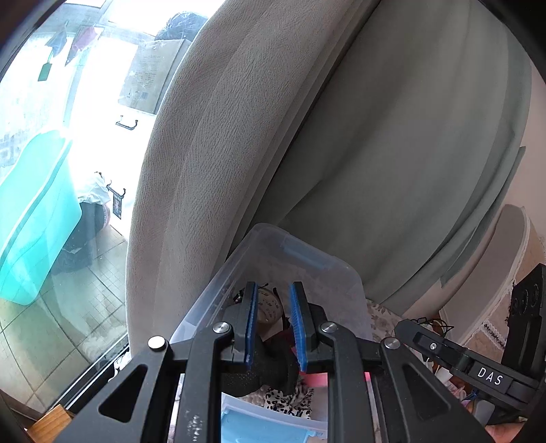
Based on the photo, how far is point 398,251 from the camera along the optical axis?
45.3 centimetres

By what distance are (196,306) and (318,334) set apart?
0.436 ft

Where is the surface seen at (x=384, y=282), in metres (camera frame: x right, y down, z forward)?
(0.293, 0.126, 0.484)

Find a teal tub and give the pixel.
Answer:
(34, 218)

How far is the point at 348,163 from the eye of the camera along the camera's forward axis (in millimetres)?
390

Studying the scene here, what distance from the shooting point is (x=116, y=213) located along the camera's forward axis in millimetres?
1128

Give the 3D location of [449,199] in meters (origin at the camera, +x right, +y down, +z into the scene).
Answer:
(0.404, -0.079, 0.343)

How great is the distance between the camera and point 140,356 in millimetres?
57

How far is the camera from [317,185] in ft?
1.427

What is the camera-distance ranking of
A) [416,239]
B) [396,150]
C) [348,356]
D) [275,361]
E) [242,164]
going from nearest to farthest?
[348,356], [242,164], [275,361], [396,150], [416,239]

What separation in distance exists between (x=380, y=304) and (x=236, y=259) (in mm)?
462

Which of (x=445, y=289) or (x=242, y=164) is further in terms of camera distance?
(x=445, y=289)

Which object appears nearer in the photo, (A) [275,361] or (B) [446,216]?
(A) [275,361]

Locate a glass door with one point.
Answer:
(68, 204)

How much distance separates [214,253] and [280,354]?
0.186m

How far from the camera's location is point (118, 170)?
1035mm

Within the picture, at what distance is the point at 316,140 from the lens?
0.385 metres

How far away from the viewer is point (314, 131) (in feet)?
1.236

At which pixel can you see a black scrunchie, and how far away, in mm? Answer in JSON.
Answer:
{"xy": [262, 371], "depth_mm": 259}

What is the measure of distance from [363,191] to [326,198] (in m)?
0.082
